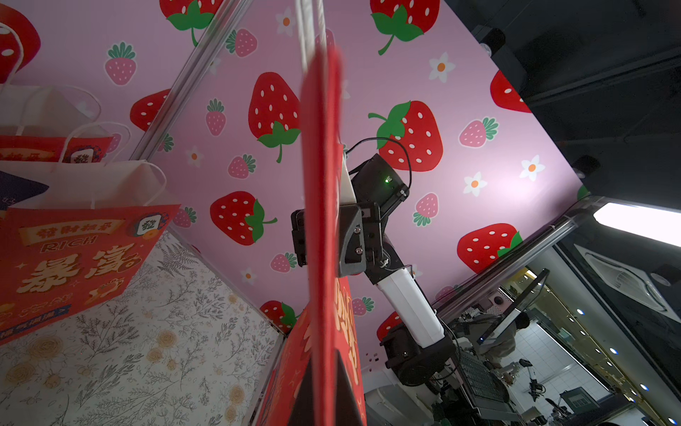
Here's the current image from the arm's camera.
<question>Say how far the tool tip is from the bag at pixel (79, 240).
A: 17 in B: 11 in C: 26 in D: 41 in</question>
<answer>A</answer>
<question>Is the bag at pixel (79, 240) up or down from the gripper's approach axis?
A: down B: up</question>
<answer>A</answer>
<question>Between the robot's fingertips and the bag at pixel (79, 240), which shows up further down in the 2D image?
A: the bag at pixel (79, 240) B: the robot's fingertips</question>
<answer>B</answer>
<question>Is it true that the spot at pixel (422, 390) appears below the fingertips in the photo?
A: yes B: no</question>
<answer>A</answer>
